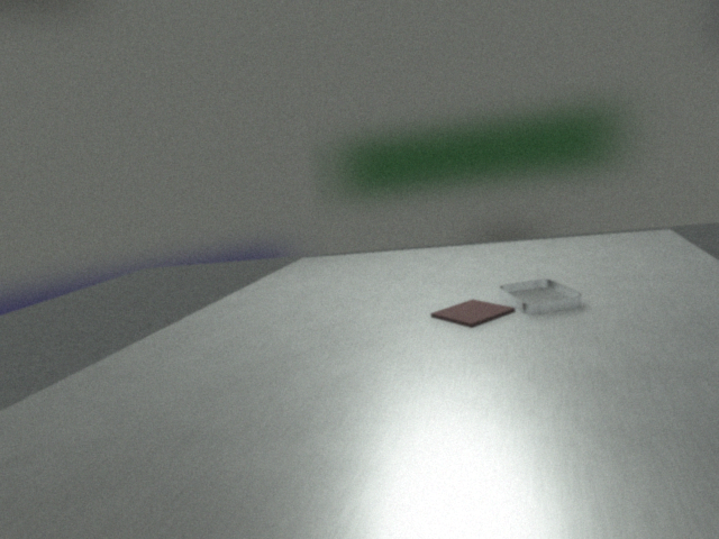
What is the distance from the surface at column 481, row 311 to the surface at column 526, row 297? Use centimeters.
9.3
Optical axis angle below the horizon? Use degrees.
11
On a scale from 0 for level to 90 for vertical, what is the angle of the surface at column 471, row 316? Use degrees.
0
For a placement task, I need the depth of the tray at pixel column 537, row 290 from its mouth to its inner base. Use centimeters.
1.2
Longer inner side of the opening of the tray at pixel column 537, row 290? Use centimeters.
11.1
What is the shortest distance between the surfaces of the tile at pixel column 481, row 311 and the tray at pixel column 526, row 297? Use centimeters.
0.6
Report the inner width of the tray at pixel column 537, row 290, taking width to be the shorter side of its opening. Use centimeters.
7.6
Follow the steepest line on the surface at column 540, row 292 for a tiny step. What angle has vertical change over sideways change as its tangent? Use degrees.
1
